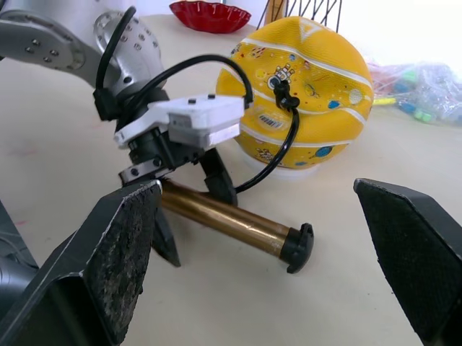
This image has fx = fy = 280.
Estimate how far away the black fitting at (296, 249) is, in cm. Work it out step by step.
Real size ≈ 4.4 cm
Edges: (288, 272), (306, 223)
Apparent size = √((306 - 288)² + (272 - 223)²) = 52 px
Distance = focal length × real size / apparent size = 280 × 4.4 / 52 = 23.7 cm
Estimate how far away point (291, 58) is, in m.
0.322
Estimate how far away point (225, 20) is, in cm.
75.1
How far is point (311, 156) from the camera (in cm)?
29.4
